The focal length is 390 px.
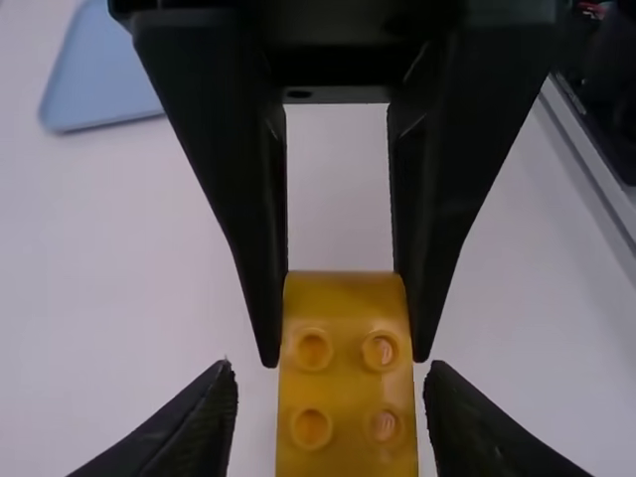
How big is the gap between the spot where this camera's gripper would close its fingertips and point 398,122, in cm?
7.7

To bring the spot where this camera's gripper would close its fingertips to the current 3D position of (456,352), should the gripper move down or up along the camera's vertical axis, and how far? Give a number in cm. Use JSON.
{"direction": "down", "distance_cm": 4.5}

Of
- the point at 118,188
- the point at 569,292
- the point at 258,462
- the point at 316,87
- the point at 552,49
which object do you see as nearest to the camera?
the point at 552,49

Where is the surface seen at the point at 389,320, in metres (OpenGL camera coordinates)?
(0.015, -0.019, -0.094)

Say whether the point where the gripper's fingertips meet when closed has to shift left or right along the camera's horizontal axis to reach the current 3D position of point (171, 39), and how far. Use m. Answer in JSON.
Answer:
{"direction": "left", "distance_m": 0.026}

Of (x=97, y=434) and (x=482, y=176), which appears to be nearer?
(x=482, y=176)

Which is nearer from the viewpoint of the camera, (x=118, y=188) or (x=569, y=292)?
(x=569, y=292)

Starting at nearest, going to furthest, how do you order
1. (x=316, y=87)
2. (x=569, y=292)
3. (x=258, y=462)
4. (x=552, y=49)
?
(x=552, y=49) < (x=316, y=87) < (x=258, y=462) < (x=569, y=292)

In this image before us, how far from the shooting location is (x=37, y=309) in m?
0.328

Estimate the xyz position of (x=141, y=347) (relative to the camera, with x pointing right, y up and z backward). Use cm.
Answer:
(-14.5, -8.2, -30.3)

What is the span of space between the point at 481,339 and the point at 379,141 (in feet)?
0.677

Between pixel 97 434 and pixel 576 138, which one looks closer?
pixel 97 434

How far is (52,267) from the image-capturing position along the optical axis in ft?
1.141

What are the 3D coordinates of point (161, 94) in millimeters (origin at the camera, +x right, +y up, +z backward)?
(-28, 25, -66)

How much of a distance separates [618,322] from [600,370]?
1.58 inches

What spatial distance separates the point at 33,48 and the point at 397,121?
63.2 cm

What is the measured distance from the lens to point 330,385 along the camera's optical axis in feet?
0.288

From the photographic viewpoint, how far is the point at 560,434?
0.811 ft

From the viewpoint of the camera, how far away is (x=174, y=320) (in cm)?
31.1

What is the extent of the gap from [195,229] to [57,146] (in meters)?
0.216

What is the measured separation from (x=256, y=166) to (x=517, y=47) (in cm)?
5.0

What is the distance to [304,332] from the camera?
9.2 cm

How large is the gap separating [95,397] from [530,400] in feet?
1.019

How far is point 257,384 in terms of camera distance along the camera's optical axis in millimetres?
280

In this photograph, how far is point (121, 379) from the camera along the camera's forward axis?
0.956 feet

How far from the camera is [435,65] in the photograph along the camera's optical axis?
0.247 feet

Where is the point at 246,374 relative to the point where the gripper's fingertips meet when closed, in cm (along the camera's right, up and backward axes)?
(-5.9, -6.2, -19.0)
